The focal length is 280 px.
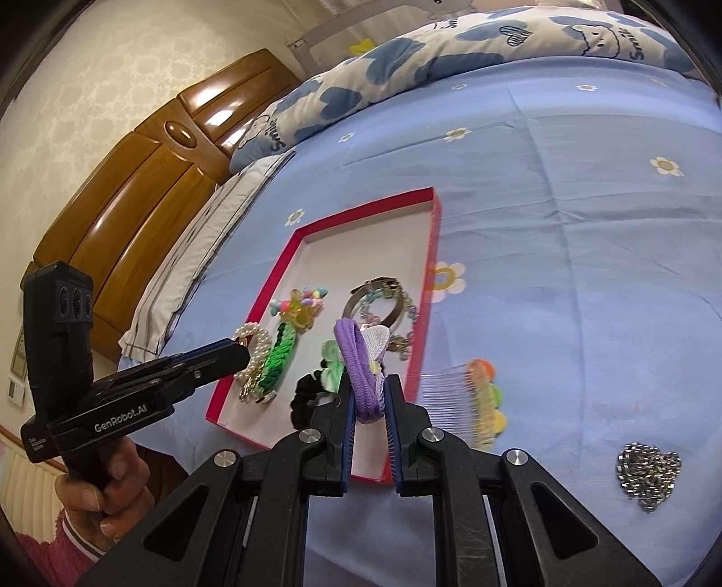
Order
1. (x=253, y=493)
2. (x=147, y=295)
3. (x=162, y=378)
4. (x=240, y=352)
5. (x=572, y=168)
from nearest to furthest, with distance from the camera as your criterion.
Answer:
(x=253, y=493), (x=162, y=378), (x=240, y=352), (x=572, y=168), (x=147, y=295)

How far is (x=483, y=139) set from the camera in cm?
32.8

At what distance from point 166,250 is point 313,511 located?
104.5 cm

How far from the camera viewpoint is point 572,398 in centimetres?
13.2

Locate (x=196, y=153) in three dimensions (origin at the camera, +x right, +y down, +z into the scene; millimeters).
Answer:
(-722, -673, 881)

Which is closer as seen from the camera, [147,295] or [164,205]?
[147,295]

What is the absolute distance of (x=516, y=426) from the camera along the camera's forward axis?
14.3cm

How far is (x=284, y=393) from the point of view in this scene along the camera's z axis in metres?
0.252

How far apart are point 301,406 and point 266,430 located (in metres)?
0.060

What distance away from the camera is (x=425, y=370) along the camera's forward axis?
0.199 metres

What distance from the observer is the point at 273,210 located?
0.572 meters

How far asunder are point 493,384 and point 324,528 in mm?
156

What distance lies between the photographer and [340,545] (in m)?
0.143

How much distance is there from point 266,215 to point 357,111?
497 mm

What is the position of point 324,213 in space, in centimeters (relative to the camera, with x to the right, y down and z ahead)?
(-6.8, -16.0, 43.1)

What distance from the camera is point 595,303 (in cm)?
15.3

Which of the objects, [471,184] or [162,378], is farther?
[471,184]

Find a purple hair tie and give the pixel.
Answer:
[361,361]
